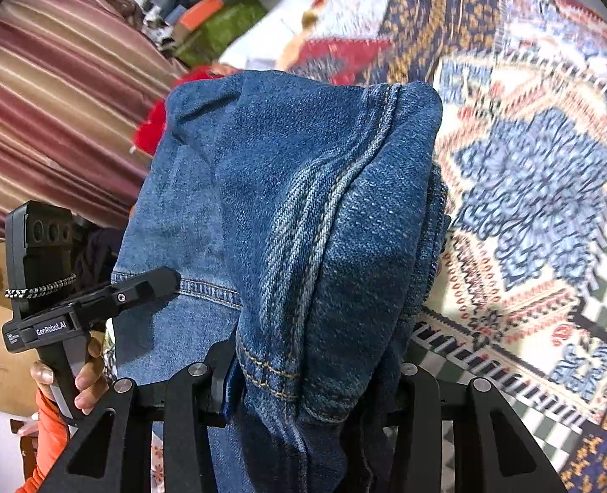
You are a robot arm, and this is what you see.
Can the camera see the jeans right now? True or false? true
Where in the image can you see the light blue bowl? I can't answer that: there isn't a light blue bowl in the photo.
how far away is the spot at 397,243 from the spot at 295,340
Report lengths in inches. 1.4 in
